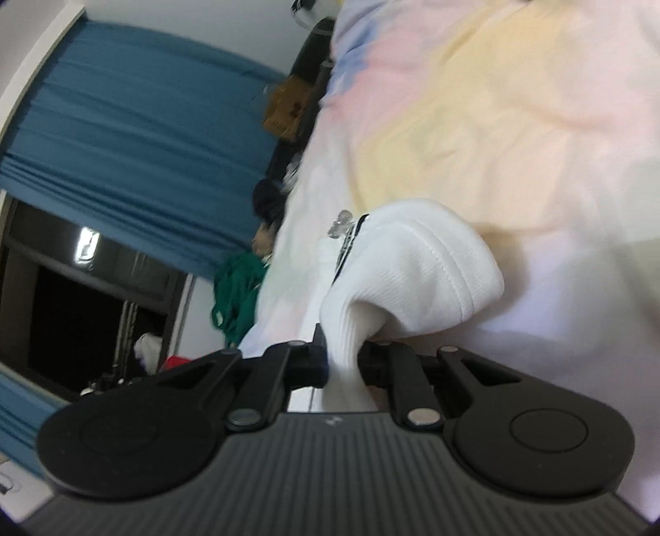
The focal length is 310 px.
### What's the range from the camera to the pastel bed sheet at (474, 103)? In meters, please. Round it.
0.22

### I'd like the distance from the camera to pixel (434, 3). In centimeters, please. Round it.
31

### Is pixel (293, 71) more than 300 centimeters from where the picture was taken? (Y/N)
N

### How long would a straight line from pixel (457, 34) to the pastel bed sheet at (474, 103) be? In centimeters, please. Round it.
12

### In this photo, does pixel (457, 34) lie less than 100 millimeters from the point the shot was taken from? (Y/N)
N

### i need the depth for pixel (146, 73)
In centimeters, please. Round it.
142

